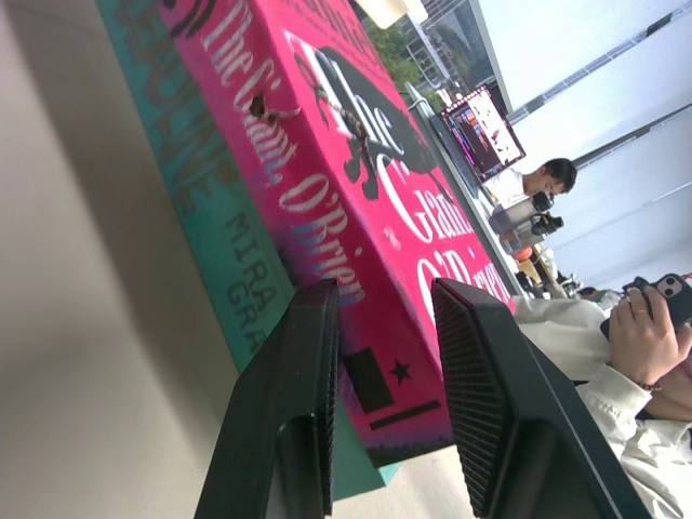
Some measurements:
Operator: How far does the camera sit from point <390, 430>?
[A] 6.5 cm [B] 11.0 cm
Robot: B
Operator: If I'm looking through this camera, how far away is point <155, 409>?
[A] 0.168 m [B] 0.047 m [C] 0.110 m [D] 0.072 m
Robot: C
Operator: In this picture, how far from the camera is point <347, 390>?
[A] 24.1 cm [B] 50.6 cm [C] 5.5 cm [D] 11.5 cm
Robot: D
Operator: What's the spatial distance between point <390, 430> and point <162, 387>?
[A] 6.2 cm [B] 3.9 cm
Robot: A
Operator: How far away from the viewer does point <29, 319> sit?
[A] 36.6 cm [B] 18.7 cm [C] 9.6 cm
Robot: C
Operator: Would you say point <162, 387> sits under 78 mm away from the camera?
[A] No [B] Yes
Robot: A
